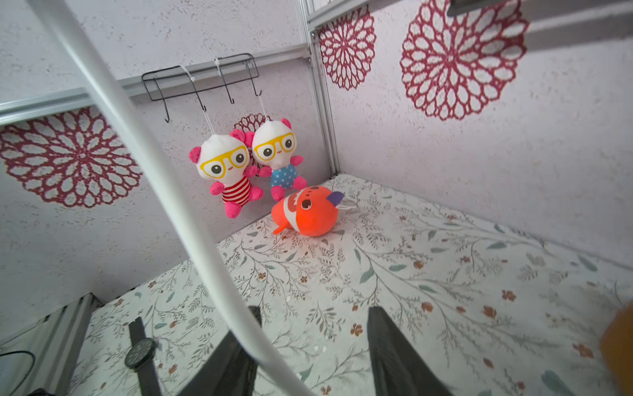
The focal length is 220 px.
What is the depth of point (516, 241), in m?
0.372
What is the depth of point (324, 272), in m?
0.410
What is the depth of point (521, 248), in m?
0.359
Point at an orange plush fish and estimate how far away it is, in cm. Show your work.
Pixel: (306, 212)
Opposite edges: (305, 235), (308, 187)
Span in the image = √((308 - 305)² + (235 - 187)²) = 48 px
Actual span ≈ 9.8 cm
Depth = focal length · actual span / span in the image = 220 · 9.8 / 48 = 44.9 cm
